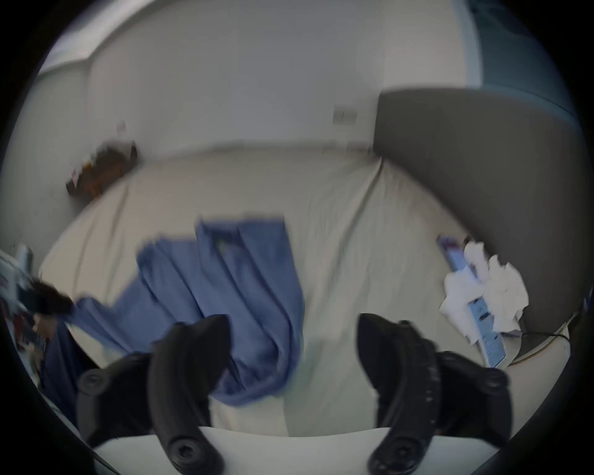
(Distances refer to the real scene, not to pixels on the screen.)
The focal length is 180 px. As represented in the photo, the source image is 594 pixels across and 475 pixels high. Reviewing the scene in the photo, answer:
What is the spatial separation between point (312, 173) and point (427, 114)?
0.62m

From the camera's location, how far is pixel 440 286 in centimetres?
27.7

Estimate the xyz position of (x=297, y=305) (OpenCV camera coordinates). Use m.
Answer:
(0.000, 0.102, 0.255)

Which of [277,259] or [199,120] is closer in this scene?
[277,259]

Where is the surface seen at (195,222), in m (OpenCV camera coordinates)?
(-0.272, -0.041, 0.420)

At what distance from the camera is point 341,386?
0.17 m

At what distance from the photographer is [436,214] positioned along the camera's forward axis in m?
0.48

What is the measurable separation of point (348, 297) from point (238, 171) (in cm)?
68.1

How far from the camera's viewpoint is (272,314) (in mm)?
234

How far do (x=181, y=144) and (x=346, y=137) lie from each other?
4.660 ft

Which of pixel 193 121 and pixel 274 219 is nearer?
pixel 274 219

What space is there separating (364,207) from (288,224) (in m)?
0.24

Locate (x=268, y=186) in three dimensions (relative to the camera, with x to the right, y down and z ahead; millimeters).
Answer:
(-97, -177, 581)

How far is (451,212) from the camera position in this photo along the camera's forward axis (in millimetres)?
482

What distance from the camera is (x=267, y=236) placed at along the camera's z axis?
0.36 meters

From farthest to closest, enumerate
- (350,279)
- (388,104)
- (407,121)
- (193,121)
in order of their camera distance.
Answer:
(193,121) > (388,104) > (407,121) > (350,279)

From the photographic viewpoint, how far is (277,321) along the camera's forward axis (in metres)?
0.23

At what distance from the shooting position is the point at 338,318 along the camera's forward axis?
24.8 cm

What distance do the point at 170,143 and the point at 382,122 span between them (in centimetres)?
176.3

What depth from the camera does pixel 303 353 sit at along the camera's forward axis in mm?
209

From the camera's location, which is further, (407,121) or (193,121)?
(193,121)

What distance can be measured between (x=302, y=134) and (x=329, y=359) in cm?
138.8

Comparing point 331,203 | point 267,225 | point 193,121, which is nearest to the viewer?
point 267,225
